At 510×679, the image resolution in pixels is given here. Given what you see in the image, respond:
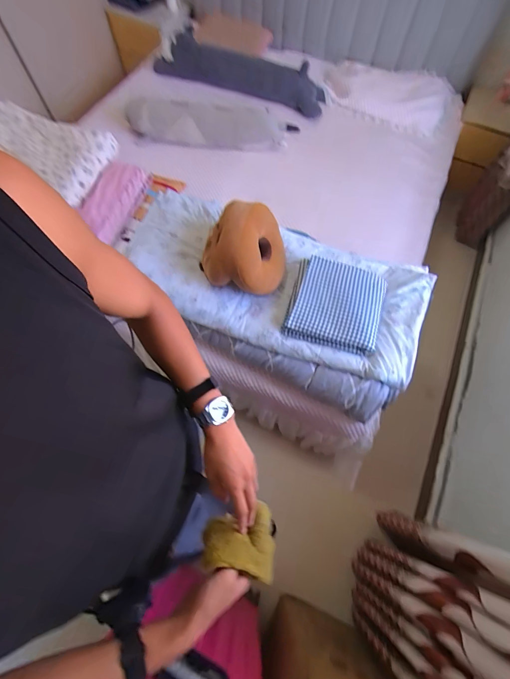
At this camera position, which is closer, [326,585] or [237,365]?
[237,365]

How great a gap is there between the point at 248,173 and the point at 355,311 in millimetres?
1018

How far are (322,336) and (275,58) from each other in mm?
1715

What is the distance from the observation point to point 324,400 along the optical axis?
3.618ft

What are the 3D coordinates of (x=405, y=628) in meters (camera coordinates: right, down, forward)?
(0.452, 0.869, 0.933)

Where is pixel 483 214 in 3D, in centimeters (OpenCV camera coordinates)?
(141.6, -77.8, 192.4)

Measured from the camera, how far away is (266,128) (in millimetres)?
1517

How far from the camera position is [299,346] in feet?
3.41

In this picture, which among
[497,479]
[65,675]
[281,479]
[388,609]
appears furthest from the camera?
[281,479]

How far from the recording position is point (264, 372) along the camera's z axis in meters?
1.20

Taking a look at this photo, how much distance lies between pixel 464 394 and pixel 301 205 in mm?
1281

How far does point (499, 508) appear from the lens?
1220 millimetres

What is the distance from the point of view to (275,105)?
5.437ft

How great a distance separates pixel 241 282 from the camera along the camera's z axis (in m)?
1.01

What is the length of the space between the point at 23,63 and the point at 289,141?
5.183 feet

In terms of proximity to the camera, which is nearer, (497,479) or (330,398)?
(330,398)

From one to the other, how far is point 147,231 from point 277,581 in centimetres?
180.3

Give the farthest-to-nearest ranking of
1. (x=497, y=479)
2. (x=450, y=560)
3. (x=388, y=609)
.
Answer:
(x=497, y=479) > (x=388, y=609) > (x=450, y=560)

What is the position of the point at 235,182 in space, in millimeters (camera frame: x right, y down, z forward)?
(-100, -816, 1613)

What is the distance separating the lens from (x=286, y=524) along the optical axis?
1774mm

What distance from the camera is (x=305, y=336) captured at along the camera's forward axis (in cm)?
103.8

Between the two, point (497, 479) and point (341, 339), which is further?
point (497, 479)

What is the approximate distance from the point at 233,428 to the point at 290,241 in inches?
33.64
